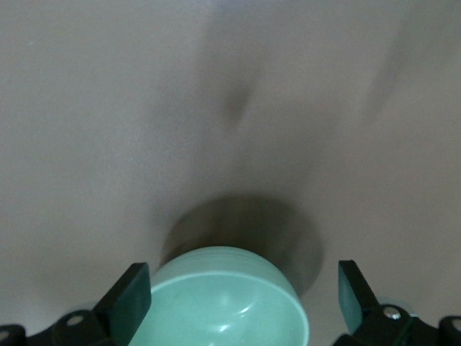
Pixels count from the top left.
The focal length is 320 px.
Report the distance the green bowl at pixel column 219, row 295 lies ahead of the fingertips along the gripper's heading. Round it. -> 0.09 meters.
For alignment with the green bowl, is a left correction of the hand required? (Y/N) -> Y.
Given the wrist camera frame, should the end effector be moved up or down to point directly at the green bowl? -> Down.
